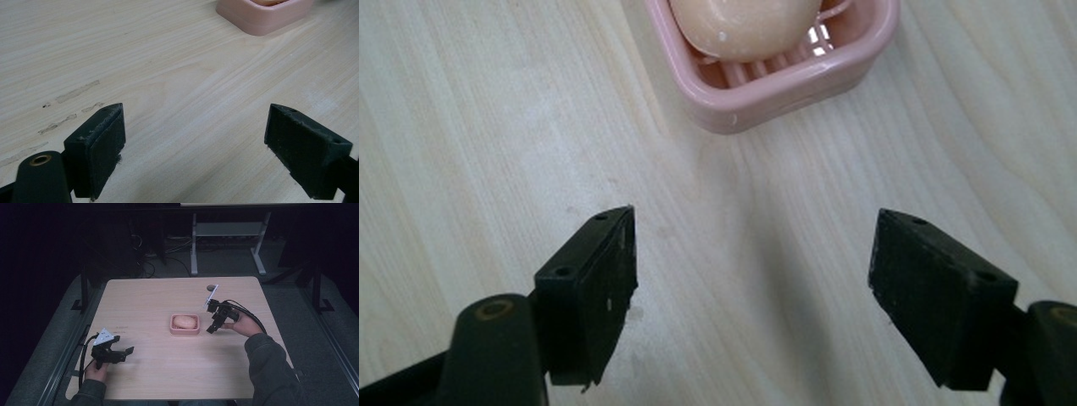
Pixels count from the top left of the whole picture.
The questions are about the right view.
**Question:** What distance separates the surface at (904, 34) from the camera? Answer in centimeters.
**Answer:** 15.8 centimeters

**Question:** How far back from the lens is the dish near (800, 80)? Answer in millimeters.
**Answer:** 129 millimeters

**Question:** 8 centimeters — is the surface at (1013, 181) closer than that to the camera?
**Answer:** no

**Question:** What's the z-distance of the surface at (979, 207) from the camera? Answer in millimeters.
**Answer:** 156 millimeters

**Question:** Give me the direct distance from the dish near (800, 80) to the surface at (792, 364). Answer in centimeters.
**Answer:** 11.8 centimeters

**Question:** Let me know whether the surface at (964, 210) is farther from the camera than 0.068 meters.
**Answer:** yes

